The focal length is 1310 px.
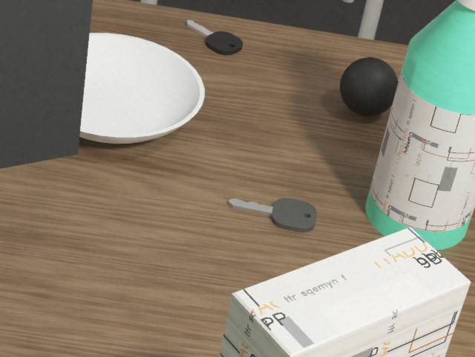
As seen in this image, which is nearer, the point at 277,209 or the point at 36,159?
the point at 36,159

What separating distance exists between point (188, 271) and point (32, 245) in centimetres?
8.9

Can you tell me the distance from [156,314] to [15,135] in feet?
0.466

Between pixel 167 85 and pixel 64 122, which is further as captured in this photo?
pixel 167 85

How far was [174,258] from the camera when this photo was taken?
0.747m

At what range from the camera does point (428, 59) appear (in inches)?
28.52

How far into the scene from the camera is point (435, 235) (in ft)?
2.563

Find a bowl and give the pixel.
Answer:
[136, 90]

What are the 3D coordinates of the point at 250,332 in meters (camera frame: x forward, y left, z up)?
(0.478, -0.005, -0.056)

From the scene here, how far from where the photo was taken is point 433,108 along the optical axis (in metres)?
0.730

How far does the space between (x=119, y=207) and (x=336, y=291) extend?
306 millimetres

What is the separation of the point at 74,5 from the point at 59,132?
70 mm

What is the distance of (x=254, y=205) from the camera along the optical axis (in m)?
0.792

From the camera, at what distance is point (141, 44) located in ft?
2.892

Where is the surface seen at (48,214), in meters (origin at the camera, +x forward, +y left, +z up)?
(0.761, 0.110, -0.021)

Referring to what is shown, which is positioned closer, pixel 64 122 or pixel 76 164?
pixel 64 122

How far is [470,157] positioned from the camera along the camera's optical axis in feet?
2.454

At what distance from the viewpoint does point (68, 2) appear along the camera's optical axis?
1.935ft
